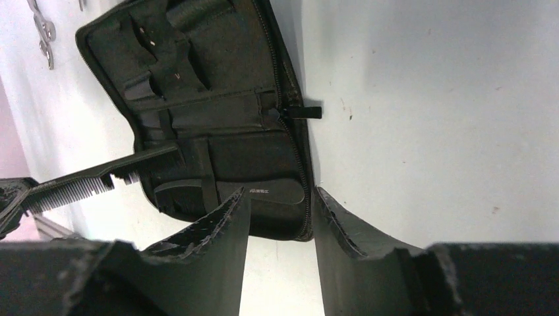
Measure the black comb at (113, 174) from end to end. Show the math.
Actual size ≈ 17.5 cm
Edge pixels: (21, 204), (180, 153)
Apparent size = √((180 − 21)² + (204 − 153)²) = 167 px
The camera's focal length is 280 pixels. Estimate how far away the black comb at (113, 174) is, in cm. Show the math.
Distance from the camera = focal length × actual size ÷ apparent size = 280 × 17.5 ÷ 167 = 29.3 cm
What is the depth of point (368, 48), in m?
0.172
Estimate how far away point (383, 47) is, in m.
0.167
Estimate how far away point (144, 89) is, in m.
0.275
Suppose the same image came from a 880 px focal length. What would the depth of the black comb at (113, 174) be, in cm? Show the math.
Distance from the camera = focal length × actual size ÷ apparent size = 880 × 17.5 ÷ 167 = 92.2 cm
